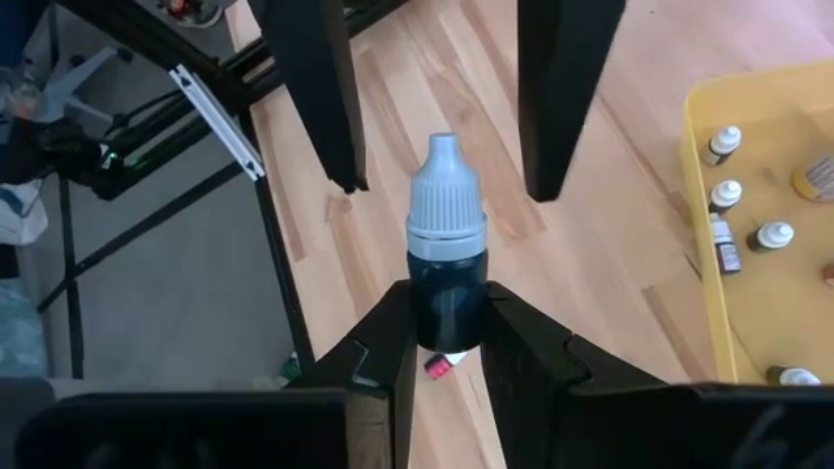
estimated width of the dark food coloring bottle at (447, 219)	0.6 inches
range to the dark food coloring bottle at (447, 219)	3.4 inches
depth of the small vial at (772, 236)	11.7 inches
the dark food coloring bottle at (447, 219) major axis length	1.9 inches
